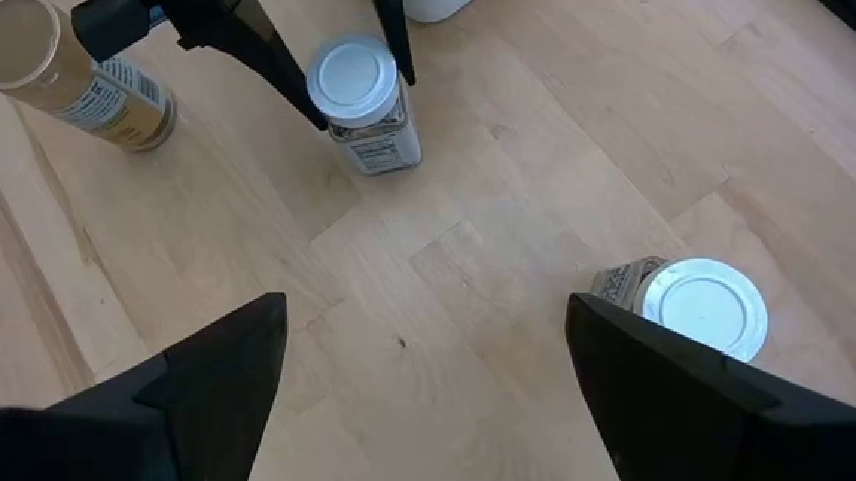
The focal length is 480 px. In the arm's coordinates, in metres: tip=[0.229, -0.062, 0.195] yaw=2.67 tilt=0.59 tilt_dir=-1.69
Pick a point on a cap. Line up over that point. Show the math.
Cap: at (698, 298)
Where the gripper would land: (472, 316)
Offset right in the picture ≈ 0.092 m
Offset up in the picture ≈ 0.007 m
Picture right, in the arm's axes = (cos(yaw), sin(yaw)) = (cos(2.67), sin(2.67)) = (-0.891, 0.454)
Picture up, in the arm's axes = (-sin(yaw), cos(yaw)) = (-0.454, -0.891)
Move = offset right · picture right + offset up · picture up = 0.092 · (-0.891, 0.454) + 0.007 · (-0.454, -0.891) = (-0.085, 0.036) m
Goal = tip + move = (0.229, -0.062) + (-0.085, 0.036) = (0.144, -0.026) m
Distance to move = √((-0.085)² + 0.036²) = 0.092 m
Lined up already (within 0.02 m)? 0.092 ≥ 0.02, so no
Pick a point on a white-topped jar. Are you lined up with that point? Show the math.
White-topped jar: at (358, 94)
Where the gripper would land: (472, 316)
Offset right in the picture ≈ -0.044 m
Offset up in the picture ≈ 0.102 m
Picture right, in the arm's axes = (cos(yaw), sin(yaw)) = (cos(2.67), sin(2.67)) = (-0.891, 0.454)
Picture up, in the arm's axes = (-sin(yaw), cos(yaw)) = (-0.454, -0.891)
Move = offset right · picture right + offset up · picture up = -0.044 · (-0.891, 0.454) + 0.102 · (-0.454, -0.891) = (-0.007, -0.111) m
Goal = tip + move = (0.229, -0.062) + (-0.007, -0.111) = (0.222, -0.173) m
Distance to move = √((-0.007)² + (-0.111)²) = 0.111 m
Lined up (within 0.02 m)? 0.111 ≥ 0.02, so no
